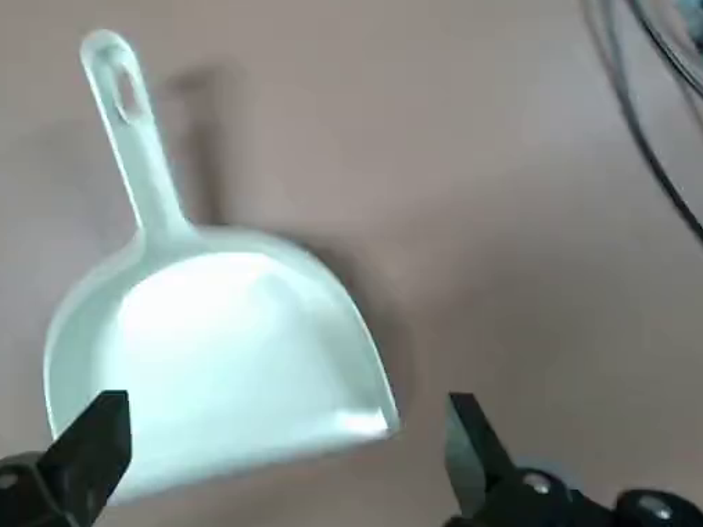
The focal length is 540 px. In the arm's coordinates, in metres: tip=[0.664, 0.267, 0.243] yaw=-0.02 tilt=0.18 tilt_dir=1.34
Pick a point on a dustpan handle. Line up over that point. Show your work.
Dustpan handle: at (113, 68)
Spot straight below the gripper: (301, 310)
Gap right in the image: about -0.116 m
Gap up in the image: about 0.158 m
Image right, in the arm's axes = (cos(yaw), sin(yaw)) = (cos(-0.02), sin(-0.02)) = (1.000, -0.020)
Image up, in the arm's axes = (-sin(yaw), cos(yaw)) = (0.020, 1.000)
Move = gap right * image right + gap up * image up = -0.116 * (1.000, -0.020) + 0.158 * (0.020, 1.000) = (-0.113, 0.160) m
Goal = tip + move = (0.664, 0.267) + (-0.113, 0.160) = (0.551, 0.427) m
Length of the move = sqrt((-0.113)^2 + 0.160^2) = 0.196 m
Lined up already (within 0.02 m)? 0.196 >= 0.02, so no
